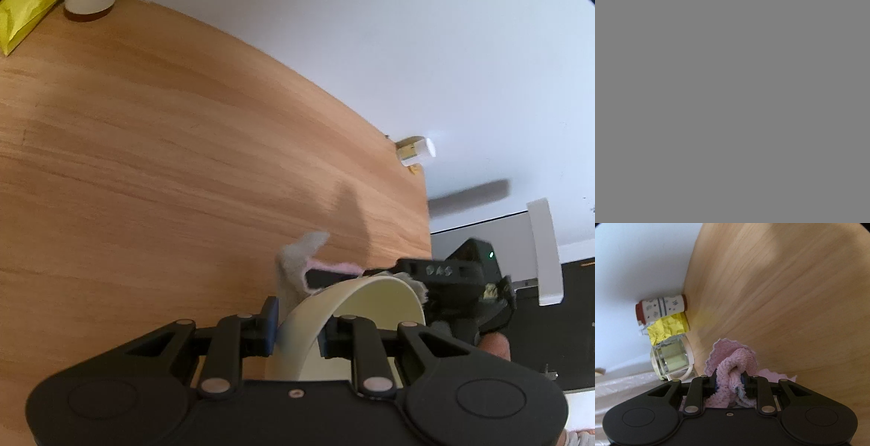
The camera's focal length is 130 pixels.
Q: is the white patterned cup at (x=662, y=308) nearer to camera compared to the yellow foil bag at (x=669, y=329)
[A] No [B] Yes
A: [B]
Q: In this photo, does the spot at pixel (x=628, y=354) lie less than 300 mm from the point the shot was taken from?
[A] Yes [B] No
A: [B]
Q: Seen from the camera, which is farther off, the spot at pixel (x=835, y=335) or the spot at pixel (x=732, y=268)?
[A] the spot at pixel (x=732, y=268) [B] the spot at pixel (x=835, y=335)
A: [A]
